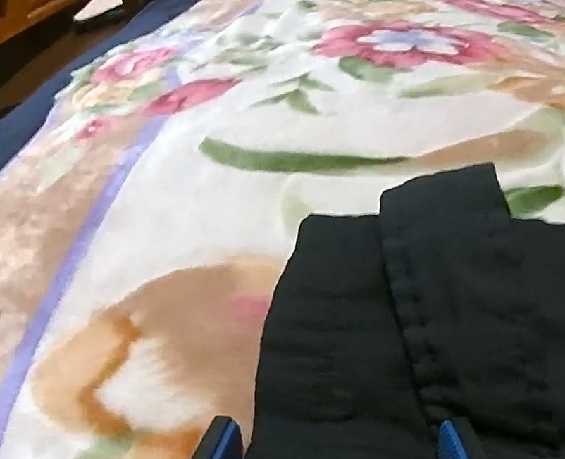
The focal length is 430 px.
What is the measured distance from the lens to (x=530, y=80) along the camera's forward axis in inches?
12.87

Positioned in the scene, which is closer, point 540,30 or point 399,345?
point 399,345

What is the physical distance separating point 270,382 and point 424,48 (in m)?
0.390

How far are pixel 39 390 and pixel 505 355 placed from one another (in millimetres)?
173

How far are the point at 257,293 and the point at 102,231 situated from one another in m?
0.108

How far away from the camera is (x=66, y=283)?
20.0cm

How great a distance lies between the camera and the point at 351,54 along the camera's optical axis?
39.3 cm

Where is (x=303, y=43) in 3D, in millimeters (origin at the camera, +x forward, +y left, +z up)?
(440, -17, 202)

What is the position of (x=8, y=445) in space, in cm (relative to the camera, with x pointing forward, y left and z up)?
(13.3, 11.5, -7.8)

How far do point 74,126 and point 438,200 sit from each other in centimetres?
35.2

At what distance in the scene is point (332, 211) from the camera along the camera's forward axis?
206 millimetres

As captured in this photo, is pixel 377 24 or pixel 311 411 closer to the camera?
pixel 311 411

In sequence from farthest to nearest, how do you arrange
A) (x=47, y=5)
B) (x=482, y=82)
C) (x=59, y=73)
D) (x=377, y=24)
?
1. (x=47, y=5)
2. (x=59, y=73)
3. (x=377, y=24)
4. (x=482, y=82)

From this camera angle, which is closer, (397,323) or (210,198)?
(397,323)

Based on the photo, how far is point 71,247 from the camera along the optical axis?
0.222 metres

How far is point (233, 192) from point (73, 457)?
150 millimetres

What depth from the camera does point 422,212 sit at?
0.126 metres

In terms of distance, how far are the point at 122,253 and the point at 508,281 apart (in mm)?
174

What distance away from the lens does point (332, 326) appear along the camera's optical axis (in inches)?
4.96

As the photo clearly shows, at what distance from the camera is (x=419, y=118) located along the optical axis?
0.273 metres

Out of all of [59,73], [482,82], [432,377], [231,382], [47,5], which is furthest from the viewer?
[47,5]

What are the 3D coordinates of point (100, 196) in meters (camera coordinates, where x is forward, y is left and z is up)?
(0.256, 0.114, 0.024)

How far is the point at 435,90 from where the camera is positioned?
12.21 inches
